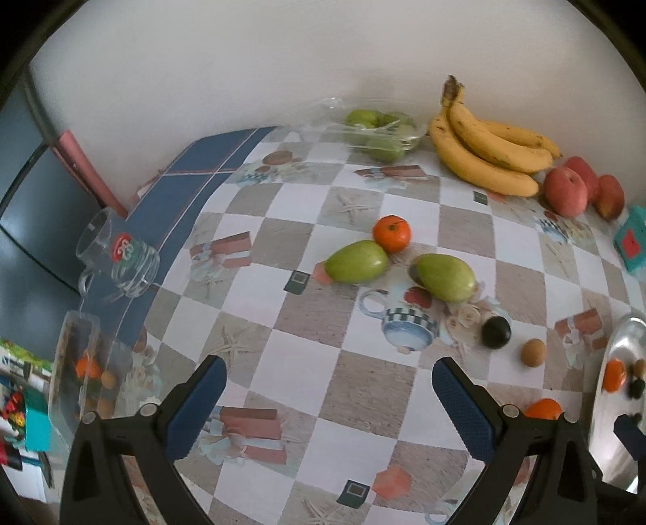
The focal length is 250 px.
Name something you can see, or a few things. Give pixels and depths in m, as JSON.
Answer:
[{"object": "small tangerine", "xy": [391, 233], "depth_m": 0.223}]

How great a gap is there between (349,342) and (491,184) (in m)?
0.262

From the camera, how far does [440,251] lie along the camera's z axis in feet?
0.766

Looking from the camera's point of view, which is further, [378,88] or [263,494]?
[378,88]

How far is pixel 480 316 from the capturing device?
19.7 cm

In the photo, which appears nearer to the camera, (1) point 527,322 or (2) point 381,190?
(1) point 527,322

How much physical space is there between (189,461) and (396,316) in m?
0.251

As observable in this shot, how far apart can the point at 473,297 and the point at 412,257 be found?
0.073 m

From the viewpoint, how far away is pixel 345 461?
0.162 m

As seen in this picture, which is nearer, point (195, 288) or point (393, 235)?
point (393, 235)

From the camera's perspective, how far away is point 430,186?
277 millimetres

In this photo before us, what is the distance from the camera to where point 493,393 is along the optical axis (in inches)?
6.41

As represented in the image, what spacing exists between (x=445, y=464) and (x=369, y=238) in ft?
0.749

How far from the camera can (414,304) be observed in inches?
8.51

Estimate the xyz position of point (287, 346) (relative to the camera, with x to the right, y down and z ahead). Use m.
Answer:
(-0.035, 0.056, 0.218)

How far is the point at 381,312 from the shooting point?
8.60 inches

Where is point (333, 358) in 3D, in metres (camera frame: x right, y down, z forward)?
(0.006, 0.063, 0.206)

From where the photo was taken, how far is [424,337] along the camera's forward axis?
0.657ft
